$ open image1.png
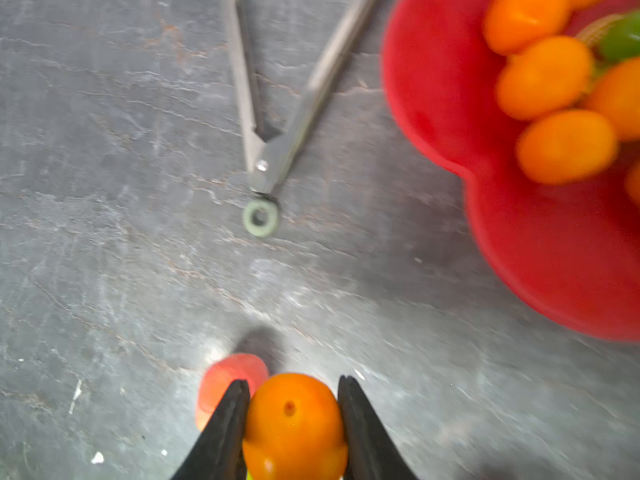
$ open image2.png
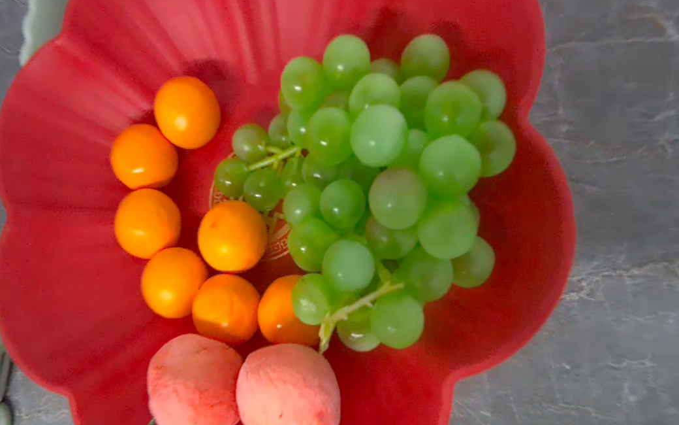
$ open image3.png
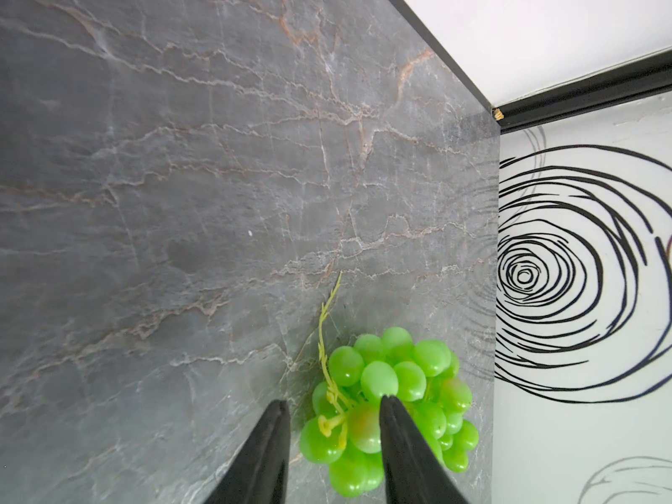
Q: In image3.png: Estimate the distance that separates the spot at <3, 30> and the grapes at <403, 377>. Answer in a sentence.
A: The actual distance between the spot at <3, 30> and the grapes at <403, 377> is close to 18.5 cm.
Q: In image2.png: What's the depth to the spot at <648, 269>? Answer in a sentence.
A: The spot at <648, 269> sits 19.4 cm from the camera.
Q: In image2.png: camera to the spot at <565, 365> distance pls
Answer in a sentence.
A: Measured from the camera, the spot at <565, 365> is 19.3 cm away.
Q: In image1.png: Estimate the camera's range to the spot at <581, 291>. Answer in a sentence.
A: The spot at <581, 291> sits 11.8 cm from the camera.
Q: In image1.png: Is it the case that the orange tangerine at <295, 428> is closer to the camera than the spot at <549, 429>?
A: Yes.
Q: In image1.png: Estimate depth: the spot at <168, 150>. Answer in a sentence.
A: The distance from the camera to the spot at <168, 150> is 18.6 cm.
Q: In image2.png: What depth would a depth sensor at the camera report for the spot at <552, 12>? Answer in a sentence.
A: The depth of the spot at <552, 12> is 21.9 cm.
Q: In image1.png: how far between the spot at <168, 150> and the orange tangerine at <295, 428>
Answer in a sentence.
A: The distance of the spot at <168, 150> from the orange tangerine at <295, 428> is about 18.9 cm.
